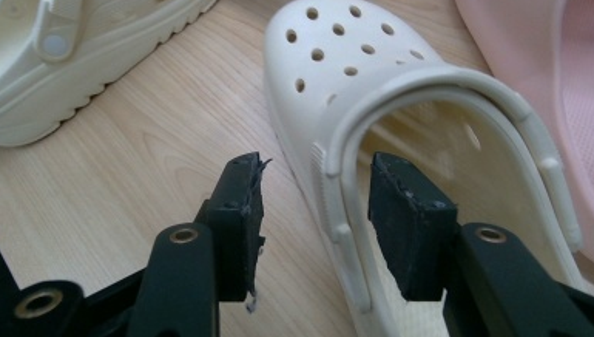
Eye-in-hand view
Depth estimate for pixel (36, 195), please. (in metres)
0.246 metres
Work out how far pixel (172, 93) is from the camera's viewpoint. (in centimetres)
26.6 centimetres
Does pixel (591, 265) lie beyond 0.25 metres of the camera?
No
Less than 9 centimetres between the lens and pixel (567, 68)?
No
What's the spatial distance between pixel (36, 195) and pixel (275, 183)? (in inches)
7.3 inches
